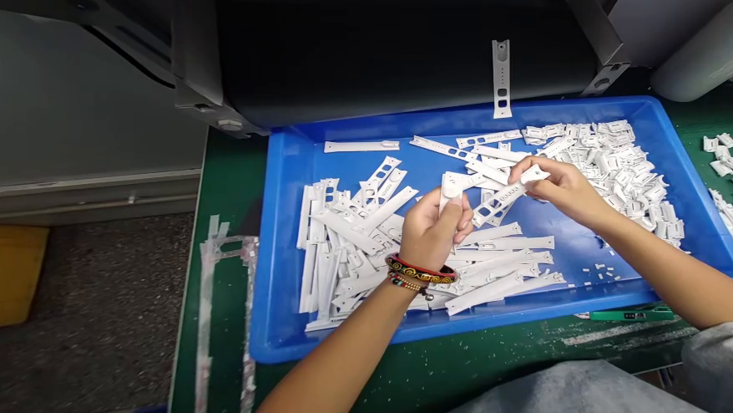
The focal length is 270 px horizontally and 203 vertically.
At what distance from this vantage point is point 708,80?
262 millimetres

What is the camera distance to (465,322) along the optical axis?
279mm

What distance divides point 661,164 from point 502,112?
0.282 metres

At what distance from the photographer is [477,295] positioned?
1.026 feet

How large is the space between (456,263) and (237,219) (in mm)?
321

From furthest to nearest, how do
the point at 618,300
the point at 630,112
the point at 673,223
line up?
the point at 630,112 > the point at 673,223 > the point at 618,300

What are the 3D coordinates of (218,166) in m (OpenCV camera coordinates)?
(-0.204, -0.083, 0.528)

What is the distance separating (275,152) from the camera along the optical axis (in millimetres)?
407

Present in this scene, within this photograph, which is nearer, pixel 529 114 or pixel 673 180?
pixel 673 180

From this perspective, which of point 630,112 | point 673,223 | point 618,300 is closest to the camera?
point 618,300

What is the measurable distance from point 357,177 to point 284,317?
0.792 feet

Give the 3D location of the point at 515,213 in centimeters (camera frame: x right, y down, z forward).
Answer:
(22.7, 1.9, 39.3)

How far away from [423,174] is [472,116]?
166 millimetres

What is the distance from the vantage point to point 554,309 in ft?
0.827

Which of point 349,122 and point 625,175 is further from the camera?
point 349,122

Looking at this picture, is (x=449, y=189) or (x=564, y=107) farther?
(x=564, y=107)

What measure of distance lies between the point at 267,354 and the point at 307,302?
0.073 metres

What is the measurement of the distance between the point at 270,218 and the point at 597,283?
0.432 m

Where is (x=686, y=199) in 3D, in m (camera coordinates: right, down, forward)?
(0.433, -0.007, 0.248)

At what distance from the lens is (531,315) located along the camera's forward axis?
259mm

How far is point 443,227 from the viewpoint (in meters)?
0.221

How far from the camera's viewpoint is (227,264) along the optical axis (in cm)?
47.7

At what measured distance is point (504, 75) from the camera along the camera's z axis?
273 mm
